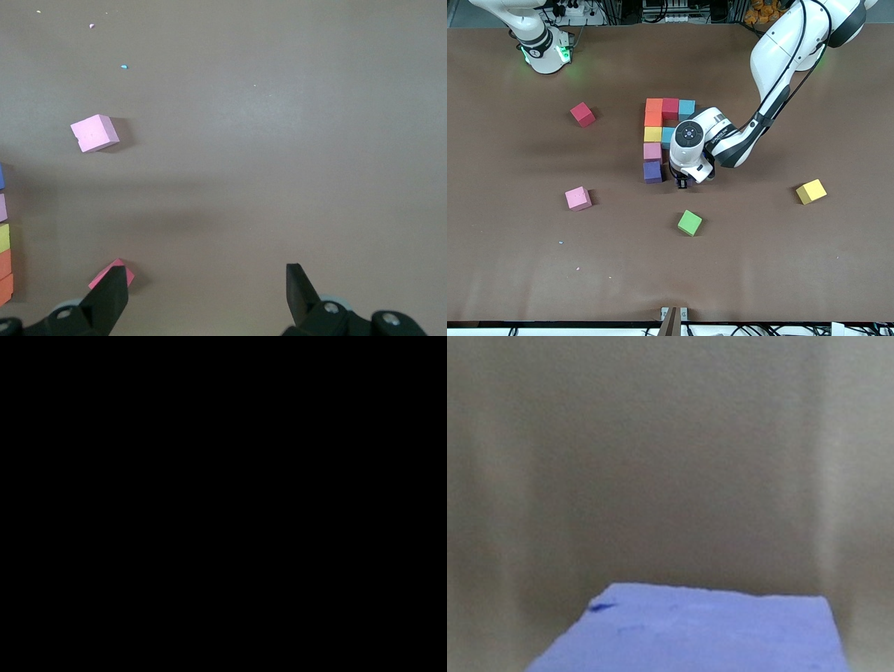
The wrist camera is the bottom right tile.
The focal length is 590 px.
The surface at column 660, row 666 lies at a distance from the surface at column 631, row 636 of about 0.7 inches.
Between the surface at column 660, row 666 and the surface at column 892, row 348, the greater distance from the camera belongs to the surface at column 892, row 348.
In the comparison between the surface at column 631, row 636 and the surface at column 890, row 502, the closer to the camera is the surface at column 631, row 636.
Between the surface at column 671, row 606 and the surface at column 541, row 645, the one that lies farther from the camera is the surface at column 541, row 645.
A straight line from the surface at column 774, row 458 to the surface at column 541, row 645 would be 3.4 inches long.
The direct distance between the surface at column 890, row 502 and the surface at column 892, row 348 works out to 1.6 inches.
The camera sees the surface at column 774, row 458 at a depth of 6.1 inches.
